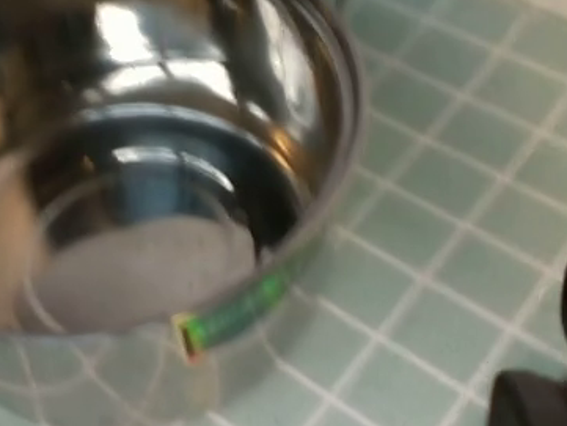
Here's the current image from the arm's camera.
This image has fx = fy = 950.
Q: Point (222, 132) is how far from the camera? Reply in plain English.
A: Point (222, 132) lies at roughly 21.0 inches from the camera.
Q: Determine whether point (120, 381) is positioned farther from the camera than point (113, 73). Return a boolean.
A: false
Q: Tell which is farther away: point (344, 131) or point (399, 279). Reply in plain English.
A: Of point (344, 131) and point (399, 279), the one farther from the camera is point (399, 279).
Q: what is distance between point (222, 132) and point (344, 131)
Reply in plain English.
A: The real-world distance between point (222, 132) and point (344, 131) is approximately 5.6 inches.
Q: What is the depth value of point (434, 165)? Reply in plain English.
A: The distance between the lens and point (434, 165) is 21.6 inches.
